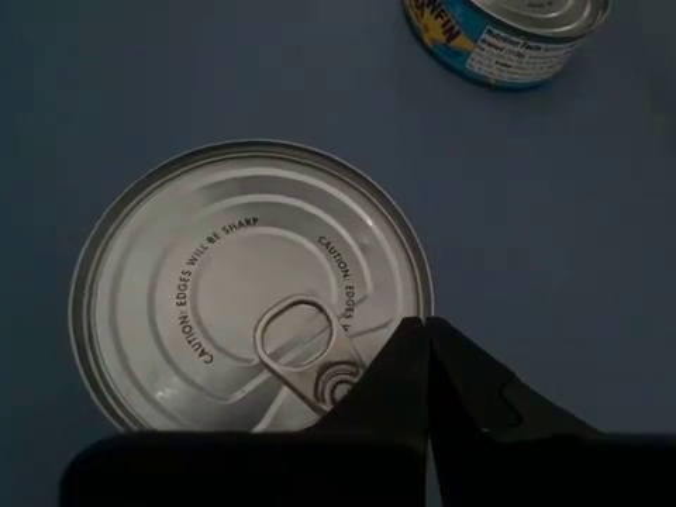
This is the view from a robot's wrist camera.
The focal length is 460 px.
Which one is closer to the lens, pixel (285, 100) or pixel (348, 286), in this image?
pixel (348, 286)
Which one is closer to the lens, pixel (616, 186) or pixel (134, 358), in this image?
pixel (134, 358)
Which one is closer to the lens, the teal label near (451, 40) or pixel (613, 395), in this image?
pixel (613, 395)
